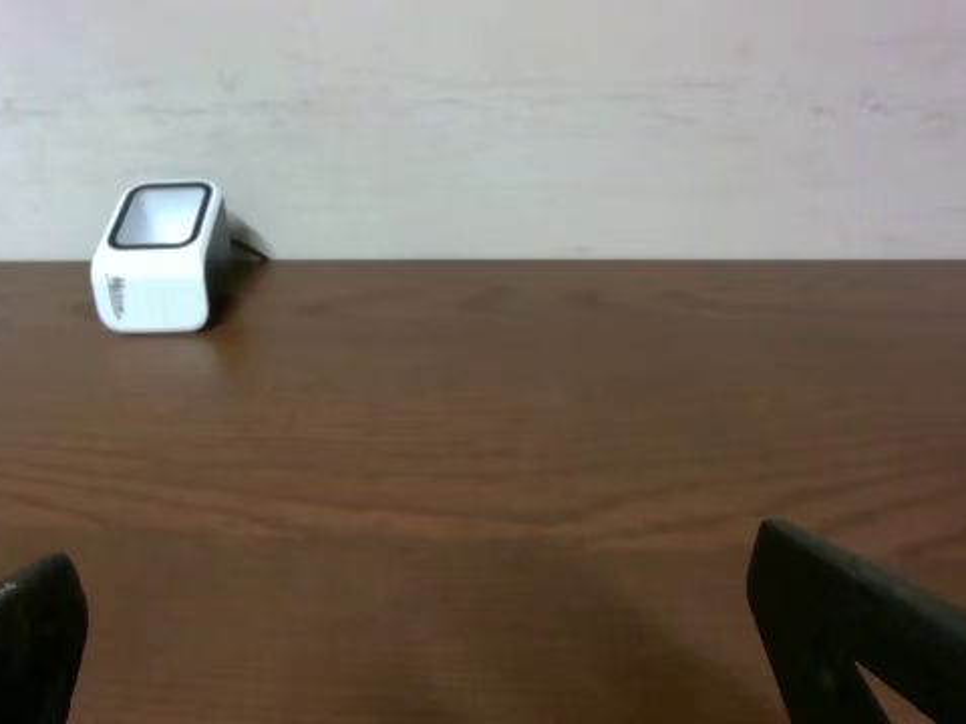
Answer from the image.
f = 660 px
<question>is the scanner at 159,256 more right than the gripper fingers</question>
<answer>no</answer>
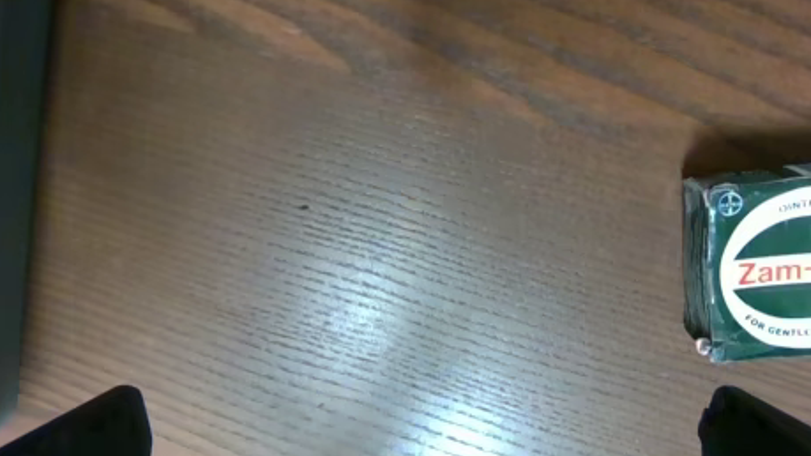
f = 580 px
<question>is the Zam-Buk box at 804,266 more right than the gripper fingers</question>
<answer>yes</answer>
